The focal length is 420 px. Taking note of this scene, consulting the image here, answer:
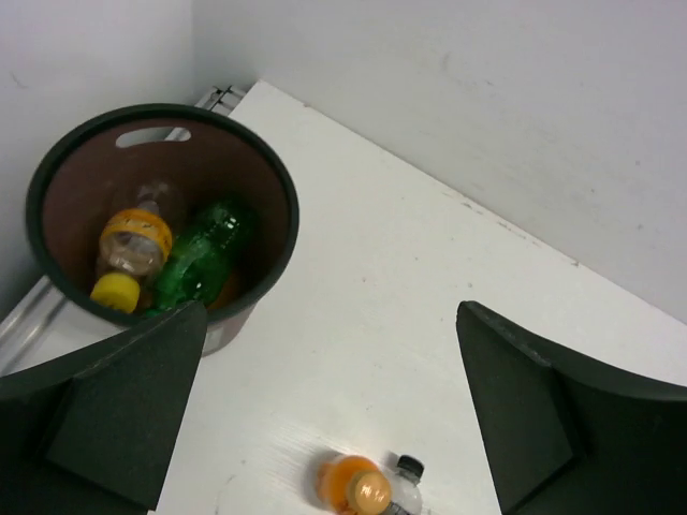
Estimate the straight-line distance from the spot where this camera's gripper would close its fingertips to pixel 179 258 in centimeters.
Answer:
28.1

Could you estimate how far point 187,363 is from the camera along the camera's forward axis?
13.5cm

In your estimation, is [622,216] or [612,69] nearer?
[612,69]

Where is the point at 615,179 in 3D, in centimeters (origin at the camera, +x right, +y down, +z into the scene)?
(38.9, -12.1, 60.0)

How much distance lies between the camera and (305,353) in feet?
1.795

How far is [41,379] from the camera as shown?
0.264ft

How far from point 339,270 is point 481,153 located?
290 millimetres

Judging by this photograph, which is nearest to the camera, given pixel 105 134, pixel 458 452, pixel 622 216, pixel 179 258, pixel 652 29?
pixel 105 134

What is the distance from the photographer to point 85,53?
0.490 m

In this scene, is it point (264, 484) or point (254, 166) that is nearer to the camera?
point (254, 166)

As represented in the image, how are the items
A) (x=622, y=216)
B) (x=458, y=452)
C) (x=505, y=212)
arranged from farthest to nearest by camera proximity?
(x=505, y=212), (x=622, y=216), (x=458, y=452)

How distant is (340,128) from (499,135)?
0.260 meters

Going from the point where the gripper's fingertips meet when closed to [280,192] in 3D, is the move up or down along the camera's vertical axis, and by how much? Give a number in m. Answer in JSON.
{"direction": "up", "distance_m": 0.077}

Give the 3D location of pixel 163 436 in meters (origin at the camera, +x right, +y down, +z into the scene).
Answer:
(-0.052, 0.049, 0.117)

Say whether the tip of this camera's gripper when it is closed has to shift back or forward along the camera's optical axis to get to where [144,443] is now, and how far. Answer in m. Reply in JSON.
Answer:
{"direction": "back", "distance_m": 0.043}

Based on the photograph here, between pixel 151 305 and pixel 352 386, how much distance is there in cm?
27.8

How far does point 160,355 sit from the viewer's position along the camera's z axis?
0.380ft

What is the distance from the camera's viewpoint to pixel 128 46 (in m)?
0.552

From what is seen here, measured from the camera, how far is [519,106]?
0.569m

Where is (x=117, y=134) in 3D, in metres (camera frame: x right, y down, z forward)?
(-0.191, -0.107, 0.346)

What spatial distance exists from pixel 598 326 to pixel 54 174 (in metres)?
0.782

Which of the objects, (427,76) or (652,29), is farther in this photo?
(427,76)

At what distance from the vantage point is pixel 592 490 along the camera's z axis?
2.79 inches

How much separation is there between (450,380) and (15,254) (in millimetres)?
609

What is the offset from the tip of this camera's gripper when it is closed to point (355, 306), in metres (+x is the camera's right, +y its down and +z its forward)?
(0.019, 0.044, 0.445)

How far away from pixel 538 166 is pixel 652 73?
18.2 centimetres

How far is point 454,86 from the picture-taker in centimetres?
58.2
